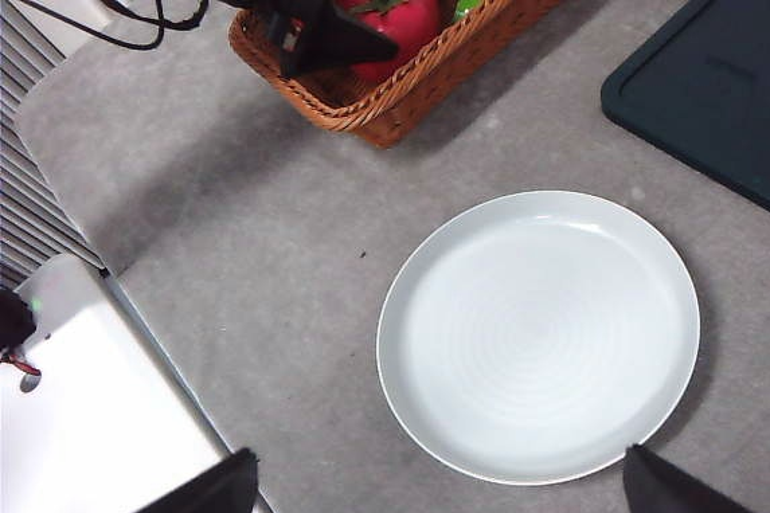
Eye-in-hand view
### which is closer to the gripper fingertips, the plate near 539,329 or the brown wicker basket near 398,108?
The plate

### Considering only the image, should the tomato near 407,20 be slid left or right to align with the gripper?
Right

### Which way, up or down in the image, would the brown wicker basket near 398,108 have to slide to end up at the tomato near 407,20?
Up

